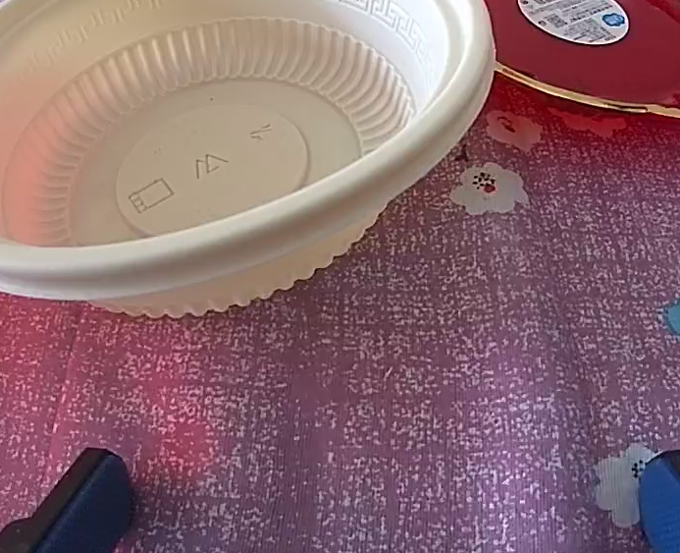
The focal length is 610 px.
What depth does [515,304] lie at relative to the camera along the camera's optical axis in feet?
0.43

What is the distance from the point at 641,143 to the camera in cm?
16.3

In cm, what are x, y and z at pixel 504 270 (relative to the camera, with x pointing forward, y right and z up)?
(13.7, 3.8, 0.1)

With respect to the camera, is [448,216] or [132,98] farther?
[132,98]

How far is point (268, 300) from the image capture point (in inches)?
5.41

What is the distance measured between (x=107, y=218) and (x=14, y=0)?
2.99 inches

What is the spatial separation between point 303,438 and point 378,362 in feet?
0.07

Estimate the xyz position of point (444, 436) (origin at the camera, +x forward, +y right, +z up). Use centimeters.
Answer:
(11.5, 2.0, -3.2)

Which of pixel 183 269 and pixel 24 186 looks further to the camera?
pixel 24 186

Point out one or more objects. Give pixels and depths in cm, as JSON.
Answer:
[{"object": "cream bowl", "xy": [192, 108], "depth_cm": 18.1}, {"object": "red gold-rimmed plate", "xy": [595, 0], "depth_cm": 20.3}]

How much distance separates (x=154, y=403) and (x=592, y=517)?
3.64 inches

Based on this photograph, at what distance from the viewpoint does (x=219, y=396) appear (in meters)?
0.12

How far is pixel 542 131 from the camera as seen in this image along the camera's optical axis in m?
0.17

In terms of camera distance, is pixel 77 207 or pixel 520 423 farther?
pixel 77 207

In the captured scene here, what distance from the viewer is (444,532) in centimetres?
10.4

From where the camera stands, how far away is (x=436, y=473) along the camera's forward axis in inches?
4.36

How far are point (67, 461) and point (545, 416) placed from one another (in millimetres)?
101

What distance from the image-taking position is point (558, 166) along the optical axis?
0.517ft
